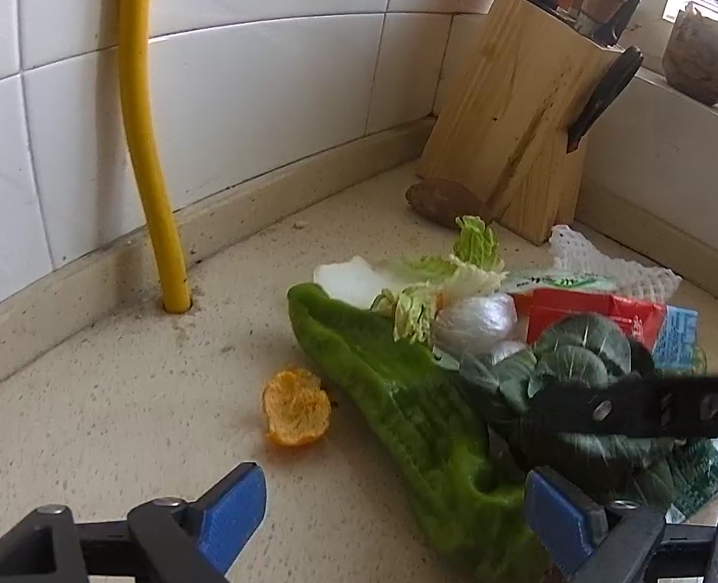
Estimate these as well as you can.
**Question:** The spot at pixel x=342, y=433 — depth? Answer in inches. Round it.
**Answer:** 11in.

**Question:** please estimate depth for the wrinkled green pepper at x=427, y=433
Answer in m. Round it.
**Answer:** 0.25m.

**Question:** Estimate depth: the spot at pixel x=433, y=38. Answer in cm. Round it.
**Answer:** 52cm.

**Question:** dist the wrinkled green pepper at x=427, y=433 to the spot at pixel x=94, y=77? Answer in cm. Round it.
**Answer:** 27cm.

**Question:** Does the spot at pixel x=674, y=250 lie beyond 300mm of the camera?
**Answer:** Yes.

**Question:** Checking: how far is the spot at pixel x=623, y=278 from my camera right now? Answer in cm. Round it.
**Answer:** 40cm.

